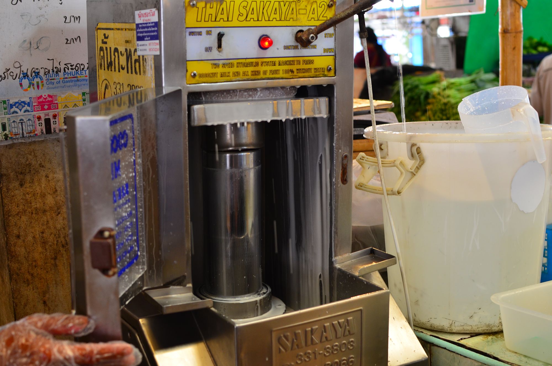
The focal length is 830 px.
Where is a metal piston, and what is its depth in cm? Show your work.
Position in the image: (234, 220)
Edges: (230, 124), (237, 318)
Size in pixels = √((237 - 230)² + (318 - 124)²) = 194 px
Real size ≈ 34.1 cm
Depth = focal length · real size / size in pixels = 830 · 34.1 / 194 = 145.9 cm
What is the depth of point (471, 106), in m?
1.699
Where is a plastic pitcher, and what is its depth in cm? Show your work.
Position in the image: (502, 114)
Edges: (462, 100), (539, 128)
Size in pixels = √((539 - 462)² + (128 - 100)²) = 82 px
Real size ≈ 16.0 cm
Depth = focal length · real size / size in pixels = 830 · 16.0 / 82 = 162.0 cm
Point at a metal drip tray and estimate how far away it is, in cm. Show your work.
Position in the image: (258, 111)
Edges: (190, 115), (329, 107)
Size in pixels = √((329 - 190)² + (115 - 107)²) = 139 px
Real size ≈ 23.0 cm
Depth = focal length · real size / size in pixels = 830 · 23.0 / 139 = 137.3 cm
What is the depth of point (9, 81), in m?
1.790
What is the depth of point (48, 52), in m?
1.839
